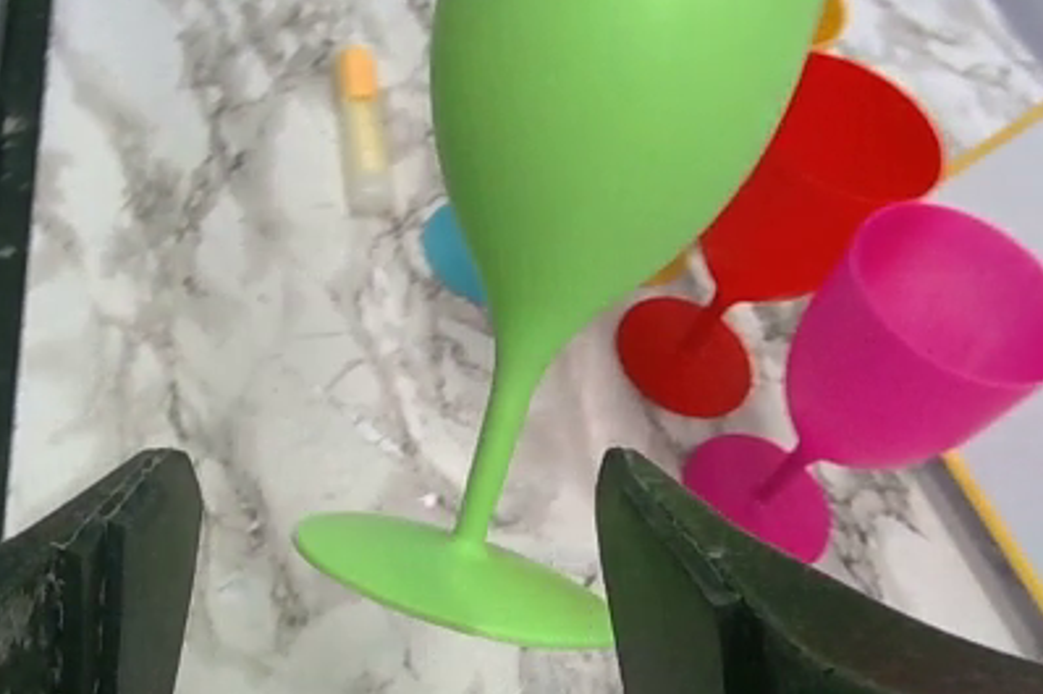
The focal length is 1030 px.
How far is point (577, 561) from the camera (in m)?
0.452
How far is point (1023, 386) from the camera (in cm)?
33.3
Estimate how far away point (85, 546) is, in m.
0.103
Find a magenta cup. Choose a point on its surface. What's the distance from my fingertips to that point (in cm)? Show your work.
Where the fingertips would meet: at (392, 475), depth ≈ 14.9 cm
Magenta cup: at (939, 320), depth ≈ 40.8 cm
Forward = object depth − fingertip depth = 40.8 − 14.9 = 25.9 cm
Right of the fingertips ≈ 20.8 cm
Down from the fingertips ≈ -2.7 cm
Distance = √(forward² + right² + down²) = √(25.9² + 20.8² + (-2.7)²) = 33.3 cm
